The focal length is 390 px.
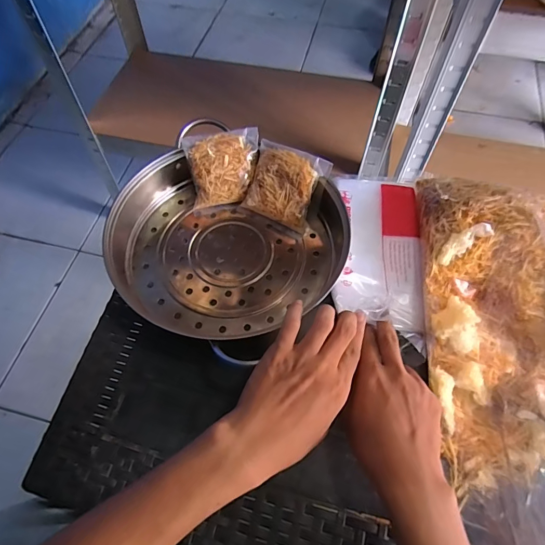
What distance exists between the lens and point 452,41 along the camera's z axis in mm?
511

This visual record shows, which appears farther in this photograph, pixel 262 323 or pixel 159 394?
pixel 262 323

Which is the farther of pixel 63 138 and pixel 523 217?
pixel 63 138

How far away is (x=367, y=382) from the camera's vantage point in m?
0.342

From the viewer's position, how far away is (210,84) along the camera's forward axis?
2.988ft

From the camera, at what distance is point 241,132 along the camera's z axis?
1.603 feet

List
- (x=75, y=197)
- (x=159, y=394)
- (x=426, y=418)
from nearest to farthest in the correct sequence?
(x=426, y=418) → (x=159, y=394) → (x=75, y=197)

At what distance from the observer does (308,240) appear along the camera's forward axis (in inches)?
19.25

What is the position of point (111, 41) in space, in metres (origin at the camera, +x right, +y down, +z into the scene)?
(-0.630, -0.904, 1.548)

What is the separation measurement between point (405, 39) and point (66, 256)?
854mm

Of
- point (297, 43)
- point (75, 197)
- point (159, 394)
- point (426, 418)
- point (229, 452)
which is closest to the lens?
point (229, 452)

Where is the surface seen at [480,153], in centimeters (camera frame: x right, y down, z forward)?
(47.5, -27.3, 91.6)

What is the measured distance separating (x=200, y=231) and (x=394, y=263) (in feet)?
0.780

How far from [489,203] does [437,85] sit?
22.9cm

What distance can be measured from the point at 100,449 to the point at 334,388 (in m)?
0.231

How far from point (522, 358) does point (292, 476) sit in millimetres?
264

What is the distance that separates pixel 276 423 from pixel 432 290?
22.4cm

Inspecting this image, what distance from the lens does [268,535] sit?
13.34 inches

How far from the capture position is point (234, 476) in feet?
0.917

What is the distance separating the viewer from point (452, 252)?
0.423m

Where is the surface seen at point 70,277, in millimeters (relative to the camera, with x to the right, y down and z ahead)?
(-495, 13, 955)

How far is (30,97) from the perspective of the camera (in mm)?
1261
